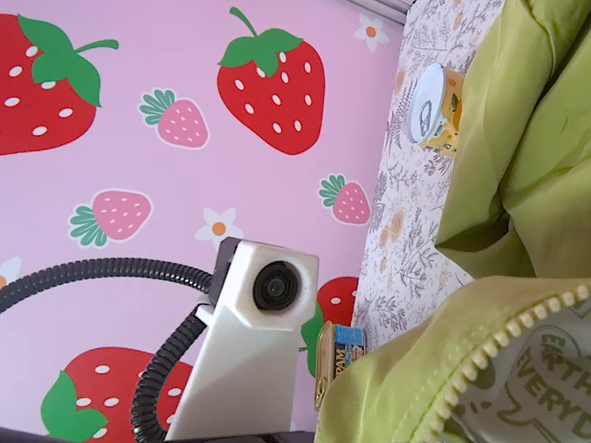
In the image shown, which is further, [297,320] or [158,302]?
[158,302]

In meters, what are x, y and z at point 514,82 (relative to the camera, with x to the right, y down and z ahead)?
(0.115, -0.069, 0.227)

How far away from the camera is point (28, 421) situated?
684 mm

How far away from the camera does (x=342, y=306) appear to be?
764mm

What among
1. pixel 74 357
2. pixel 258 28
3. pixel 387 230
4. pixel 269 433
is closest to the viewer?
pixel 269 433

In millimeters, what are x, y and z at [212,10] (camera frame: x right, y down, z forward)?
(-116, -301, 757)

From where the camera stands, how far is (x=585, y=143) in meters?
0.212

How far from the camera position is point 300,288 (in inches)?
8.22

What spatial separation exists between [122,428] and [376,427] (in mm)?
654

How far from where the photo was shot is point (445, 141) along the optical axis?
16.52 inches

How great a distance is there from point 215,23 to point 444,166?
0.441 m

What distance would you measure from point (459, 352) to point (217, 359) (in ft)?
0.357

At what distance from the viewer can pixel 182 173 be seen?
73.5 centimetres

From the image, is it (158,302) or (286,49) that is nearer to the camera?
(158,302)

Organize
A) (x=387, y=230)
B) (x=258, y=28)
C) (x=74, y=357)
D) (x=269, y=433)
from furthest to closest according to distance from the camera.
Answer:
1. (x=258, y=28)
2. (x=74, y=357)
3. (x=387, y=230)
4. (x=269, y=433)

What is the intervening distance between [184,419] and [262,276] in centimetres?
5.6

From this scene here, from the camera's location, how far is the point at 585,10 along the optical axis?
20.5cm

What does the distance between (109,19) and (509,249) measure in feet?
2.172

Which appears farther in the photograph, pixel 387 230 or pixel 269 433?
pixel 387 230

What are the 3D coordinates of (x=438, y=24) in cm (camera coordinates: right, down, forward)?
(19.3, -25.0, 60.1)

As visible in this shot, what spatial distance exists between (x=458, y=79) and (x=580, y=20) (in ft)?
0.660

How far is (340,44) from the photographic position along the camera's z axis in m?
0.792

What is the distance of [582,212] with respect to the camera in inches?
8.15
